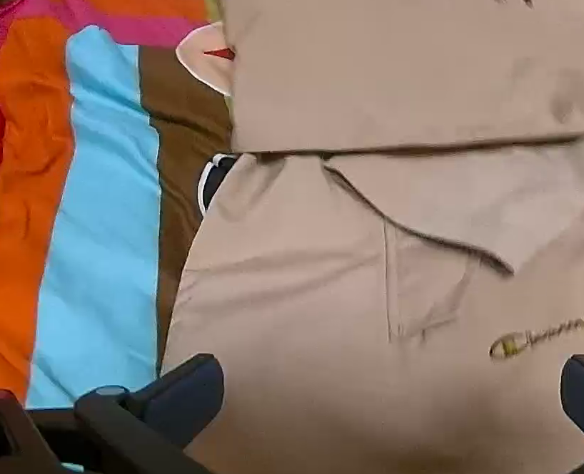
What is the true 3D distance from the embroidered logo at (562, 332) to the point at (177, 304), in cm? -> 18.8 centimetres.
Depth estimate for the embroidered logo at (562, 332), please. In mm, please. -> 216 millimetres.
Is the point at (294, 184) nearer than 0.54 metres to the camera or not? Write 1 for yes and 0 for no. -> 1
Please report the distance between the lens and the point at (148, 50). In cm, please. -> 39.5 centimetres.
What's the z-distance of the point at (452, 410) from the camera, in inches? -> 8.3 inches.
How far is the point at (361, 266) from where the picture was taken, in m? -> 0.275 metres.
